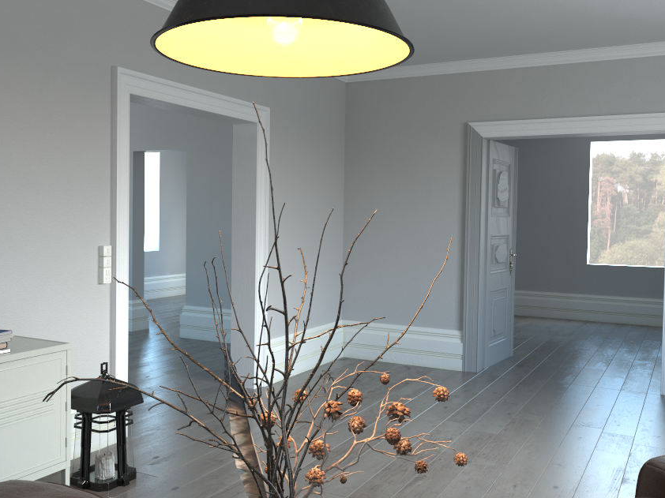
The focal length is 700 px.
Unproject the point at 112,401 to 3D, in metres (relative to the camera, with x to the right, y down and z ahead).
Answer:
(-1.06, 0.74, 3.38)

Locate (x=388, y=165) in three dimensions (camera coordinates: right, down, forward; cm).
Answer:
(53, -78, 655)

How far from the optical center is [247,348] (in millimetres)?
5479

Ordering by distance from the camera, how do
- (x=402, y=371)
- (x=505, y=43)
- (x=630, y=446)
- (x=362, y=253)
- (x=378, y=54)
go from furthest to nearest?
(x=362, y=253)
(x=402, y=371)
(x=505, y=43)
(x=630, y=446)
(x=378, y=54)

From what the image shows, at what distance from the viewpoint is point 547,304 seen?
9.83 metres

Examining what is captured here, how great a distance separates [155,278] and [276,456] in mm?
10251

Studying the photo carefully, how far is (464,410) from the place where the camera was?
4966mm

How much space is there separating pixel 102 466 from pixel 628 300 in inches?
308

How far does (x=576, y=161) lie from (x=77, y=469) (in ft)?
26.4

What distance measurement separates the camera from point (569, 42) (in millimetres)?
5457

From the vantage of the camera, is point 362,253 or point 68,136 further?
point 362,253

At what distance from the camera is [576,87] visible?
5.78 m

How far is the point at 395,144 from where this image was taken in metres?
6.52

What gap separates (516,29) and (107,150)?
3044 mm

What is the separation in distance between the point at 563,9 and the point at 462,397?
9.33 feet

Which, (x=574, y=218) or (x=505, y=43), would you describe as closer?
(x=505, y=43)

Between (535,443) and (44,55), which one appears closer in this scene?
(44,55)

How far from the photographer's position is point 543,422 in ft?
15.5

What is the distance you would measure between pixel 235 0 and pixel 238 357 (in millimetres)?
4603

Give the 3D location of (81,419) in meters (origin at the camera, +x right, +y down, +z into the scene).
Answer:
(-1.24, 0.84, 3.44)

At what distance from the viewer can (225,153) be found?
7400mm

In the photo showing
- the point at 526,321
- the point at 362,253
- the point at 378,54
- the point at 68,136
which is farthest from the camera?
the point at 526,321

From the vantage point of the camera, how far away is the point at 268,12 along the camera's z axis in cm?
111
